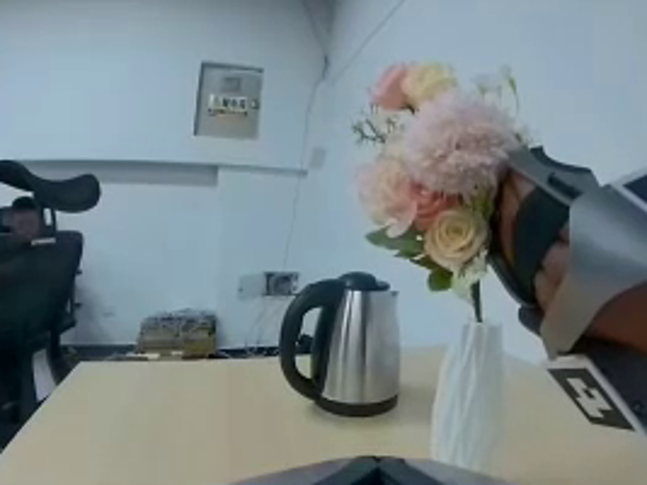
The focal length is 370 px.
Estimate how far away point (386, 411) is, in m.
0.59
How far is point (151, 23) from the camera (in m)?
2.05
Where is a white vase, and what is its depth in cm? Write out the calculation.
Pixel: (466, 389)
Edges: (436, 391), (501, 397)
Span in the image = √((501 - 436)² + (397 - 391)²) = 65 px
Physical span ≈ 6.6 cm
Distance from the camera = focal length × physical span / span in the image = 370 × 6.6 / 65 = 37.6 cm
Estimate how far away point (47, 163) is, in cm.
201.5
